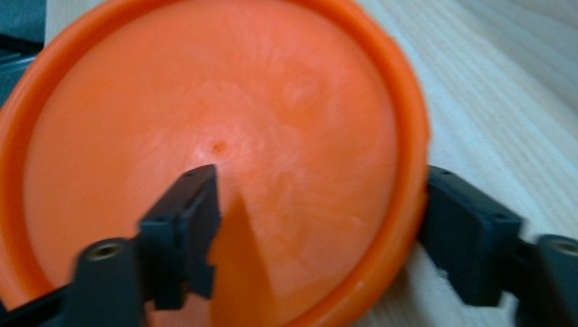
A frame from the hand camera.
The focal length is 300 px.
<question>depth from camera for the surface at (526,108)
Give it in centimetres. Number only.</question>
<answer>12</answer>
<question>The surface at (525,66) vs the orange round plate at (218,128): is the first one farther from the camera? Return a boolean.</question>
<answer>true</answer>
<question>What's the range from the camera to the surface at (484,294) in centimetres? Number only.</question>
<answer>6</answer>
<question>the surface at (116,222) or the surface at (105,86) nearer to camera</question>
<answer>surface at (116,222)</answer>
<question>How far apart, point to point, are the orange round plate at (218,128) and the surface at (563,52) in centimetres? Number only.</question>
<answer>16</answer>
<question>For this image, is the camera closer to the surface at (563,52) or not, when compared with the surface at (454,271)? Return a boolean.</question>
<answer>false</answer>
